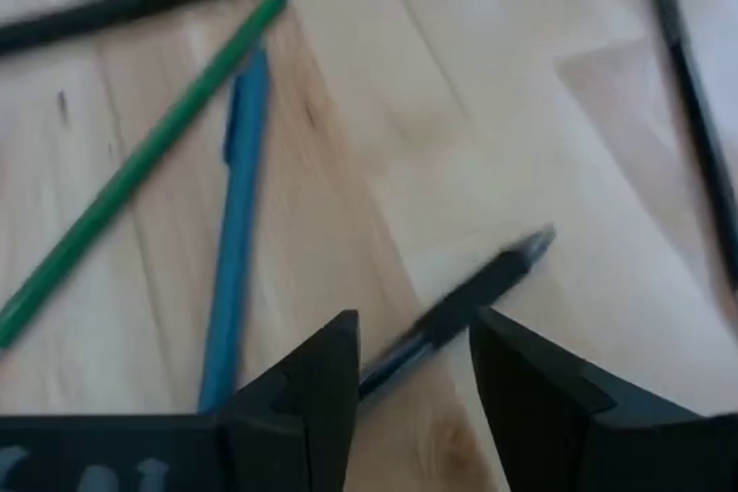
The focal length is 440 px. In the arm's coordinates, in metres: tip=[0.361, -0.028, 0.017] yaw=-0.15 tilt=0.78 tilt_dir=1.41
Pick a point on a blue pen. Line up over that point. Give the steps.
Blue pen: at (241, 148)
Going straight down, the gripper lands at: (405, 348)
Offset right in the image ~ -0.056 m
Offset up in the image ~ 0.070 m
Image right, in the arm's axes = (cos(yaw), sin(yaw)) = (cos(-0.15), sin(-0.15)) = (0.989, -0.149)
Image up, in the arm's axes = (-sin(yaw), cos(yaw)) = (0.149, 0.989)
Move = offset right * image right + offset up * image up = -0.056 * (0.989, -0.149) + 0.070 * (0.149, 0.989) = (-0.045, 0.078) m
Goal = tip + move = (0.361, -0.028) + (-0.045, 0.078) = (0.316, 0.050) m
Distance to move = sqrt((-0.045)**2 + 0.078**2) = 0.090 m
Lined up before the move (within 0.02 m)? 0.090 >= 0.02, so no
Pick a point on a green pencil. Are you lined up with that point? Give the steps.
Green pencil: at (7, 325)
Going straight down, the gripper lands at: (405, 348)
Offset right in the image ~ -0.121 m
Offset up in the image ~ 0.006 m
Image right, in the arm's axes = (cos(yaw), sin(yaw)) = (cos(-0.15), sin(-0.15)) = (0.989, -0.149)
Image up, in the arm's axes = (-sin(yaw), cos(yaw)) = (0.149, 0.989)
Move = offset right * image right + offset up * image up = -0.121 * (0.989, -0.149) + 0.006 * (0.149, 0.989) = (-0.119, 0.024) m
Goal = tip + move = (0.361, -0.028) + (-0.119, 0.024) = (0.242, -0.004) m
Distance to move = sqrt((-0.119)**2 + 0.024**2) = 0.121 m
Lined up (within 0.02 m)? 0.121 >= 0.02, so no
